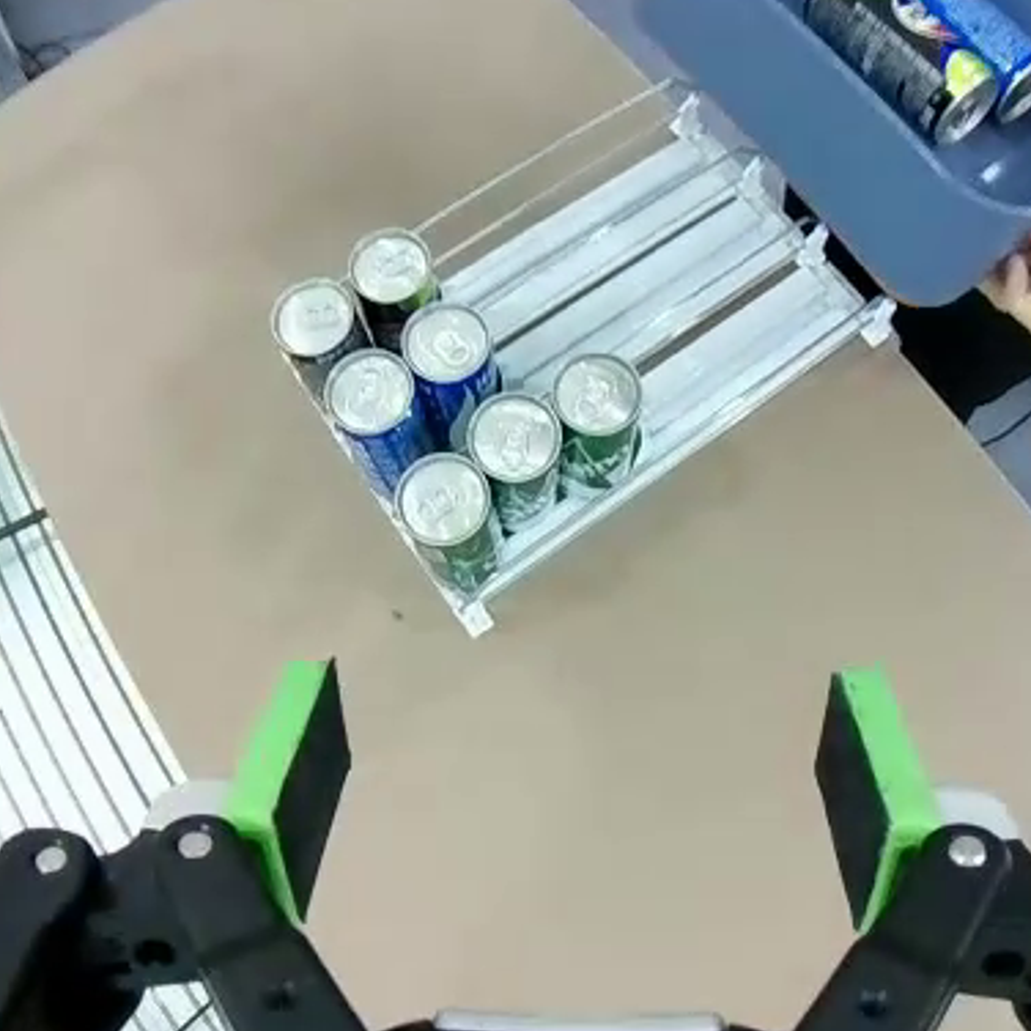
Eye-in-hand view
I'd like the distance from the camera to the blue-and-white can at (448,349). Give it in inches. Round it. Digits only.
22

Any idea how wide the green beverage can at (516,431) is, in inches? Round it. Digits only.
2

